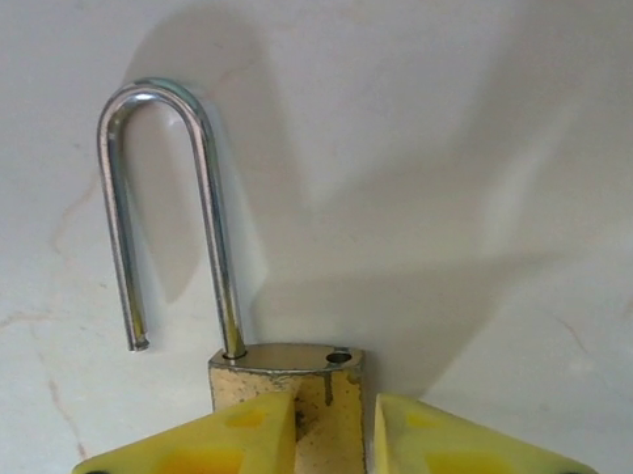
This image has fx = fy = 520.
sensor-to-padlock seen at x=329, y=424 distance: 10 centimeters
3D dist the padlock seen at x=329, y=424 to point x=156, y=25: 8 centimeters
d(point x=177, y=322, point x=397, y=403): 5 centimeters
